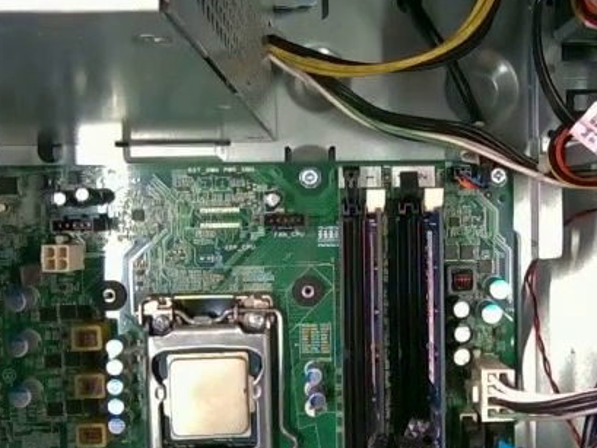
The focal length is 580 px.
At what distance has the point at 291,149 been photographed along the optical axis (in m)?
0.23

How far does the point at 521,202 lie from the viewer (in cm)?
22.6

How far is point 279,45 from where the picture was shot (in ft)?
0.68

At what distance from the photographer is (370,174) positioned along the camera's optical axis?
0.725 ft

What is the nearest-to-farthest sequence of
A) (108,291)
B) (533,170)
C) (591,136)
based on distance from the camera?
(591,136)
(533,170)
(108,291)

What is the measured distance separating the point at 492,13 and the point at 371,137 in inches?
2.95

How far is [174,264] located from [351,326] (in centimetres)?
7.1

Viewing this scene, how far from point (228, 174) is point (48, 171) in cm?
6.7

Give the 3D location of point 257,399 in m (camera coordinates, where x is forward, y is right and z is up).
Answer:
(0.220, -0.015, -0.066)

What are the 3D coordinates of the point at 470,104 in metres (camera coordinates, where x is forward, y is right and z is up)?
(0.225, 0.068, 0.048)

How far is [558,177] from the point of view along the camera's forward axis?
19.7cm

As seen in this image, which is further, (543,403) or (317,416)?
(317,416)

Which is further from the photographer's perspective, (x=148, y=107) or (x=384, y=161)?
(x=384, y=161)

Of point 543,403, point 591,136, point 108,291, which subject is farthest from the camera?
point 108,291

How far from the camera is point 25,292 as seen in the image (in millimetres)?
228

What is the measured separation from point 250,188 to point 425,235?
0.07 meters

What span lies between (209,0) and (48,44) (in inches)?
1.16

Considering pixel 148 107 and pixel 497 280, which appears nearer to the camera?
pixel 148 107

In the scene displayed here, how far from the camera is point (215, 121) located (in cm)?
18.7

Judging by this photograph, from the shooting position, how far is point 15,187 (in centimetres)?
22.9

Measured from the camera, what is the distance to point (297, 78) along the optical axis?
23.3cm

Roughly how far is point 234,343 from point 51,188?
3.55 inches

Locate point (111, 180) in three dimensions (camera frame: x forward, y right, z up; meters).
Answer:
(0.228, -0.070, 0.017)
